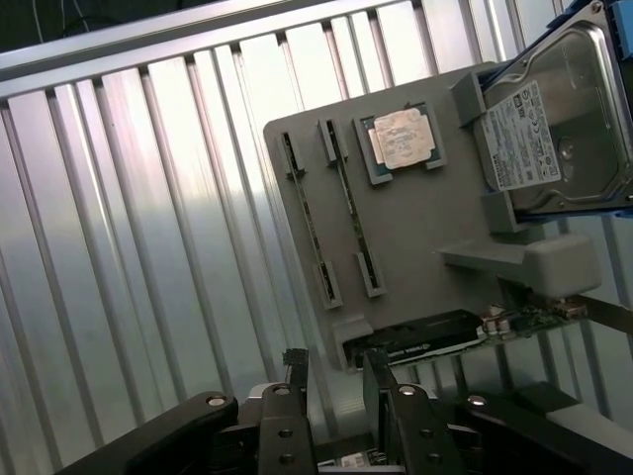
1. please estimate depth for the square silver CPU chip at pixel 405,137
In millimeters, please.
310 mm
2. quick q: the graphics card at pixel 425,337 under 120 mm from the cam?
no
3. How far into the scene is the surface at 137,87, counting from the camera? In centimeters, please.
32.7 cm
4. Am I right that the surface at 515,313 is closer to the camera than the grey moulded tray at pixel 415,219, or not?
yes
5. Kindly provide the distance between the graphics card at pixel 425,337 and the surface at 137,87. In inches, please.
12.0 in
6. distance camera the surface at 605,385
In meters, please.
0.343 m
